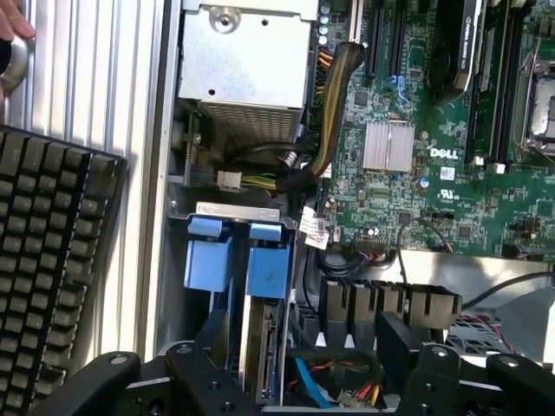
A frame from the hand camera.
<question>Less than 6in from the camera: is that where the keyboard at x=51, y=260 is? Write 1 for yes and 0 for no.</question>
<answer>0</answer>
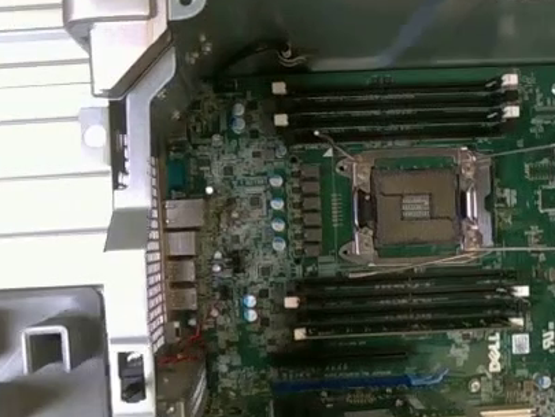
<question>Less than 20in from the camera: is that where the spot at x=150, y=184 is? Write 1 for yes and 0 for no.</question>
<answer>1</answer>
